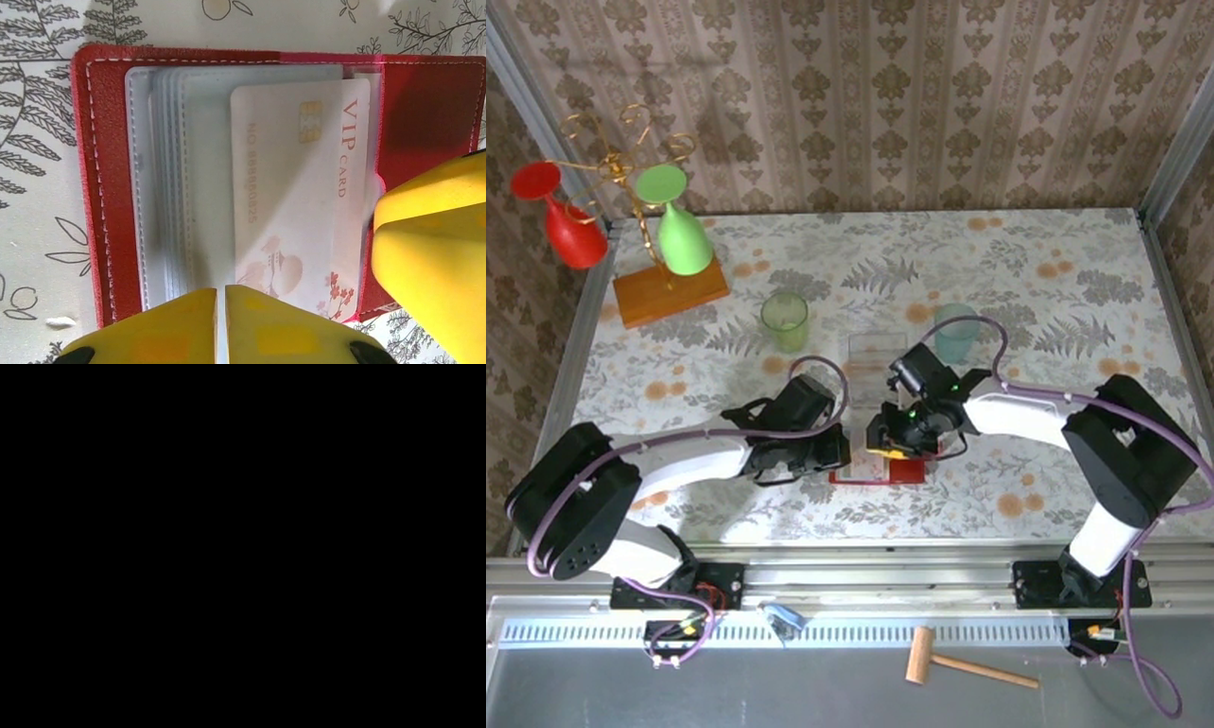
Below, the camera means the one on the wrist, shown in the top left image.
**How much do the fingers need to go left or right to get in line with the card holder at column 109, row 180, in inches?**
left 1.1 in

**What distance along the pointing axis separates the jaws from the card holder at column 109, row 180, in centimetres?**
0.7 cm

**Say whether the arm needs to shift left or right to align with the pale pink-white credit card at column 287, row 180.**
right

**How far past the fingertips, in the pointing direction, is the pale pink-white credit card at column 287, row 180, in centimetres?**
2.0 cm

